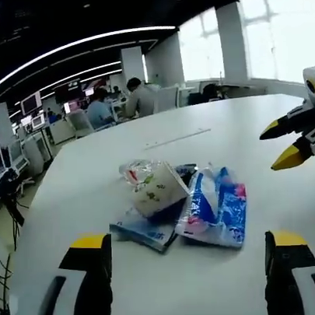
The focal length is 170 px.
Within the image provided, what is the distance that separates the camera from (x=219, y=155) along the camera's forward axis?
438 millimetres

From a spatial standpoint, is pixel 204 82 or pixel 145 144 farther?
pixel 204 82

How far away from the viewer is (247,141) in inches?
18.95

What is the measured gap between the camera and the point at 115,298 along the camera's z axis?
0.16 m

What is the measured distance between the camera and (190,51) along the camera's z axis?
3.72m

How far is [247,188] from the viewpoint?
293 mm

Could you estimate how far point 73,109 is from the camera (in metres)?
3.01

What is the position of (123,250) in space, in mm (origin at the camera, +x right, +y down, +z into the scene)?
(-61, 148, 232)

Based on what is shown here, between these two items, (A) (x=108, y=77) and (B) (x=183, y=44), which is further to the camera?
(A) (x=108, y=77)

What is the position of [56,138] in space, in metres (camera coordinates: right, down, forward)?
(-3.215, -0.610, 4.465)

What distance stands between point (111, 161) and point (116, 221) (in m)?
0.30

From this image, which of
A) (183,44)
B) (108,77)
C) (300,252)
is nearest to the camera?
(300,252)

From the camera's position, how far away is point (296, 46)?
1287mm

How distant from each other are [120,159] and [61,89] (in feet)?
10.52

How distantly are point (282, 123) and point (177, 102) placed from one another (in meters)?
1.98

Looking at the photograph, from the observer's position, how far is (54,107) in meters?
4.46

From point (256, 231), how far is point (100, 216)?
0.981ft
